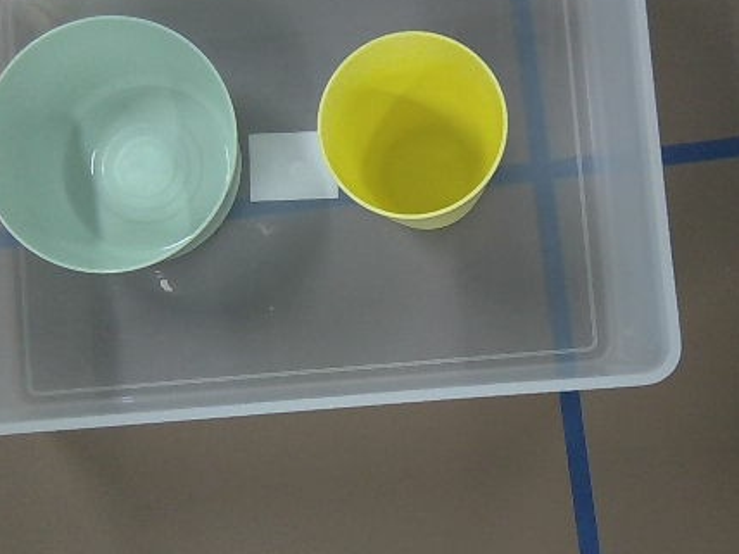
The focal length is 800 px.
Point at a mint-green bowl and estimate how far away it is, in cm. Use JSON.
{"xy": [111, 135], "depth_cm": 41.5}
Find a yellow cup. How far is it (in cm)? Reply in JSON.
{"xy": [413, 109], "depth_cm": 38.9}
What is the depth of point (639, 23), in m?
0.310
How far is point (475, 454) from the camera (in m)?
0.400
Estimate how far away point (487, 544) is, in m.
0.398
